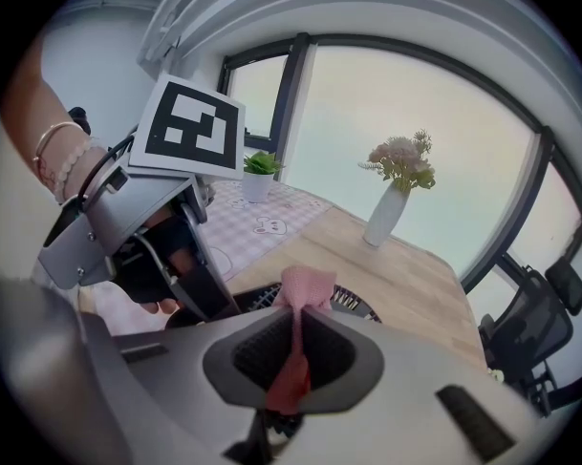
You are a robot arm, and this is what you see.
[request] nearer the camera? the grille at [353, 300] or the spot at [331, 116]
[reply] I'd say the grille at [353, 300].
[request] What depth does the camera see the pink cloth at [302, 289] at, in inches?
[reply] About 4.2 in from the camera.
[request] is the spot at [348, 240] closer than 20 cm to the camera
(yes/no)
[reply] No.
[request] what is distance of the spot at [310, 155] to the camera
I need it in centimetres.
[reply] 101.4 cm from the camera.
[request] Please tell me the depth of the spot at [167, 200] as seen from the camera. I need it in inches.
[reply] That's 2.3 in.
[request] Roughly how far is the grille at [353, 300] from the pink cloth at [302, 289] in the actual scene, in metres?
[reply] Approximately 0.075 m.
